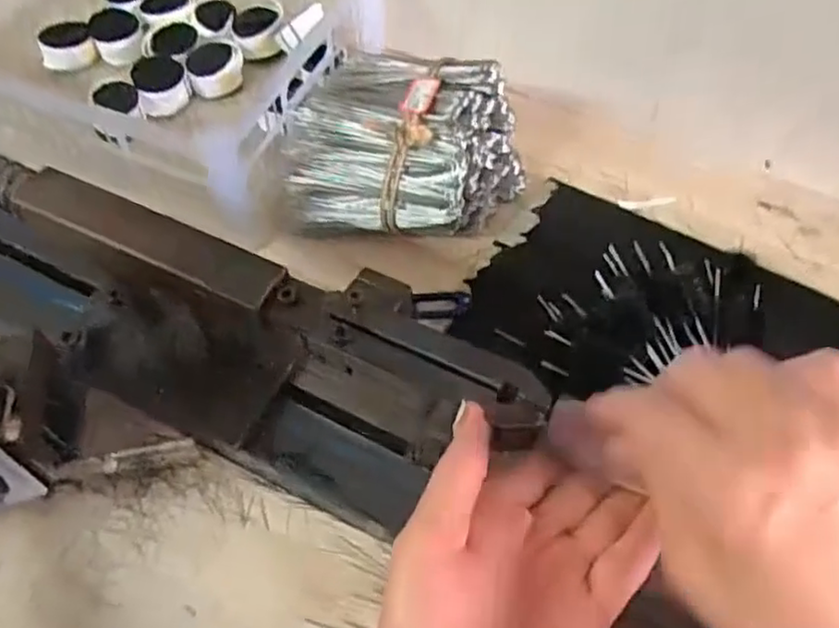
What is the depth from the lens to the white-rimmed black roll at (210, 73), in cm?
65.0
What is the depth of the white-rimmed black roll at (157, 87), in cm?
63.6
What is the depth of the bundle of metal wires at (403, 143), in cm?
55.9
